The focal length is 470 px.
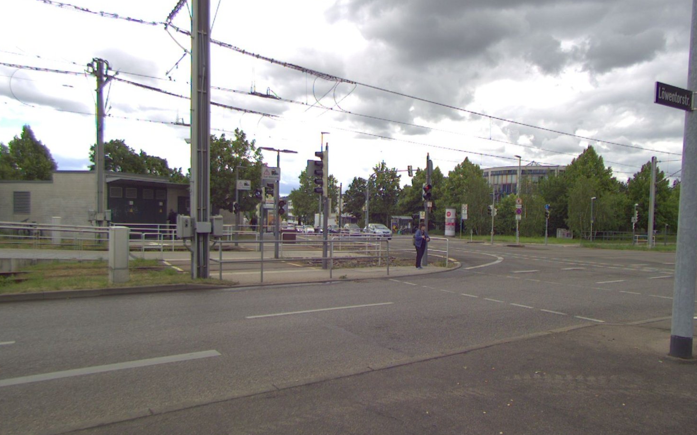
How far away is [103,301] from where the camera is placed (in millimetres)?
8127

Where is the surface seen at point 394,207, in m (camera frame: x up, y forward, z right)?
(1.56, 77.17, 7.56)

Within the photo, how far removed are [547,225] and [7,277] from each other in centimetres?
6605

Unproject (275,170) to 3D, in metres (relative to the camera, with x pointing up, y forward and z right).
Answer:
(1.74, 18.17, -2.83)

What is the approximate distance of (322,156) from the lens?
15.0 metres

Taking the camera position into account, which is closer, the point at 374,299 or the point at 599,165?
the point at 374,299

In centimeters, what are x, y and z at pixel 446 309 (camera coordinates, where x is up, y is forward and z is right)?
(-153, 807, 169)

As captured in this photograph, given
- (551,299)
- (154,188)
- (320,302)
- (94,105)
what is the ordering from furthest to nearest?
(154,188)
(94,105)
(551,299)
(320,302)

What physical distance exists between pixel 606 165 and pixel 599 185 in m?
13.3

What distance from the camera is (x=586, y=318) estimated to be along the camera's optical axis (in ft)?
24.7

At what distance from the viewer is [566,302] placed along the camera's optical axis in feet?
29.6

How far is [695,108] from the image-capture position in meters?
4.93

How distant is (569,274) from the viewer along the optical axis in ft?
46.4

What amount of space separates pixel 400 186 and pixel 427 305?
6922 cm

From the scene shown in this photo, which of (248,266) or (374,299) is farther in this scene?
(248,266)

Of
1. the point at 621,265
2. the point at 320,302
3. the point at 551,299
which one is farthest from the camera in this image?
the point at 621,265

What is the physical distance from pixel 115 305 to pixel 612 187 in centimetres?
7112

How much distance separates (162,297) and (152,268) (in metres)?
4.99

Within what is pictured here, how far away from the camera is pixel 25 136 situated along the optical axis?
41.2m

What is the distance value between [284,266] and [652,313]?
9642 mm

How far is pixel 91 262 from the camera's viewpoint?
14.0 meters

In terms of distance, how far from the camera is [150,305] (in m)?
7.92

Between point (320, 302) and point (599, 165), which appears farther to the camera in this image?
point (599, 165)
